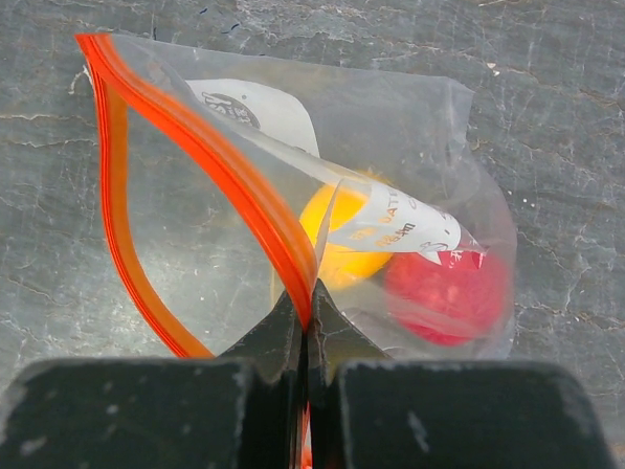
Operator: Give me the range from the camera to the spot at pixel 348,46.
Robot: 322 mm
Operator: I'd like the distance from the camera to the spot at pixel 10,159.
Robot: 316 mm
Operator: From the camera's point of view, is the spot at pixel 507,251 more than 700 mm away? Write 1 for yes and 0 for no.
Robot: 0
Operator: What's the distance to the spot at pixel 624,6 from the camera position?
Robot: 326 mm
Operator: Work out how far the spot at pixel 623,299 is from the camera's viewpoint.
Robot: 321 mm
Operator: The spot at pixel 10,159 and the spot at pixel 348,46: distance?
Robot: 279 mm
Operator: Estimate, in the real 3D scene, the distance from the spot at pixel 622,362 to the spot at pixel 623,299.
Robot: 50 mm
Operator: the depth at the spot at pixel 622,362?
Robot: 320 mm
